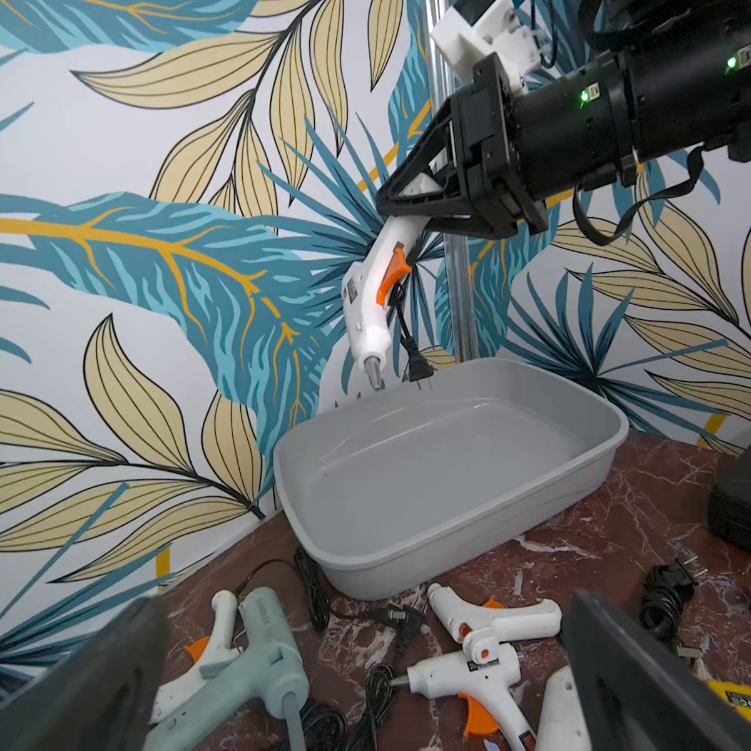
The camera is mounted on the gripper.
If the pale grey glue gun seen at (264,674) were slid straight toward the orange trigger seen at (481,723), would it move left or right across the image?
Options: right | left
right
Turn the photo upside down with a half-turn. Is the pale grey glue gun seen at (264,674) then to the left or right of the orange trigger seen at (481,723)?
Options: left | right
right
